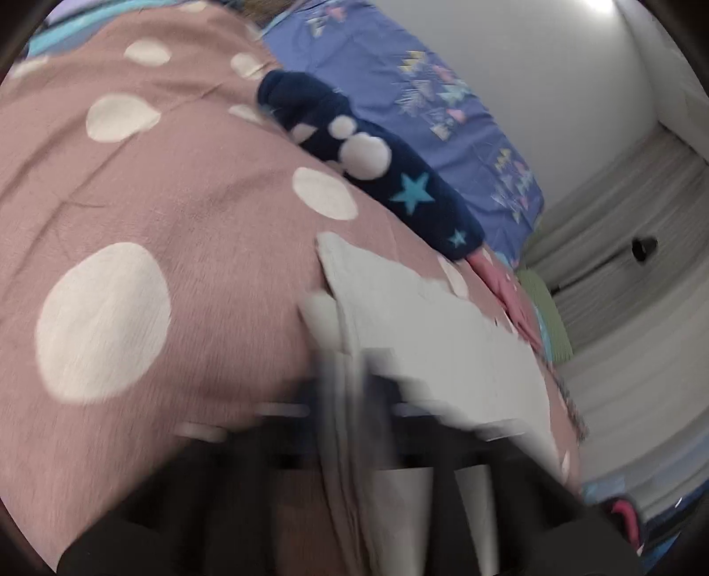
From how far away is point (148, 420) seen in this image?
6.7 cm

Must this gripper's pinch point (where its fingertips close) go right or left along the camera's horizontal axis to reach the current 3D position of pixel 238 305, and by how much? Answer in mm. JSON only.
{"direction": "left", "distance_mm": 52}

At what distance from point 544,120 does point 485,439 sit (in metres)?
1.619

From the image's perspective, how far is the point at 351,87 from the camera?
2.324 ft

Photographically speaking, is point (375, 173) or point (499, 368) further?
point (375, 173)

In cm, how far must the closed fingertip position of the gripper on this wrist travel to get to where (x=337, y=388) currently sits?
2.1

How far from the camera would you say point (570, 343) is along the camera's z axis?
1058 mm

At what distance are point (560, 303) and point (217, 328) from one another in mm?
1632

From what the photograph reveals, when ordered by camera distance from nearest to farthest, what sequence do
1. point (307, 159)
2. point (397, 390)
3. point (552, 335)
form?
point (397, 390) → point (307, 159) → point (552, 335)

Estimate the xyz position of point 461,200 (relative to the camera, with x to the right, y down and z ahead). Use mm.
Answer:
(159, -128, 361)

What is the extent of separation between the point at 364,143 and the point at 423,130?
2.371 ft

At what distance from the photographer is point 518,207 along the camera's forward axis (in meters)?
1.122

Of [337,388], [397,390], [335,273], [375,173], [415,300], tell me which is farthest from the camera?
[375,173]

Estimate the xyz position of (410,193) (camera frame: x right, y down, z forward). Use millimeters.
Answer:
(75, -122, 331)

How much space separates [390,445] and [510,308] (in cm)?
49.4

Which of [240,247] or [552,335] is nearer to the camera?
[240,247]

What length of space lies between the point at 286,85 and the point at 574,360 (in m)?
1.574

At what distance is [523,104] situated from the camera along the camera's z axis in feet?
2.966

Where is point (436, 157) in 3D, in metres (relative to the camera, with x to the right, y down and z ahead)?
(0.316, -0.492, 0.906)

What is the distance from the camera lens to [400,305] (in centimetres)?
19.3

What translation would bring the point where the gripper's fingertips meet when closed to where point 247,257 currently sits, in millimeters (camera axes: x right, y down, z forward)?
(-54, -51, 5)

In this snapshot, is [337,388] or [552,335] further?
[552,335]

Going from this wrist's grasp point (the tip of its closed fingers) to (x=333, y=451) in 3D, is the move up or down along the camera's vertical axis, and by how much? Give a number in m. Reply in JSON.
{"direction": "down", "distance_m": 0.031}

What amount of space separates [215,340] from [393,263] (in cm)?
15.3

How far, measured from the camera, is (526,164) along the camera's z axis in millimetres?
1043

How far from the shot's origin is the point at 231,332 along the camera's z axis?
4.30 inches

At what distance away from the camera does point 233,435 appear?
0.210 ft
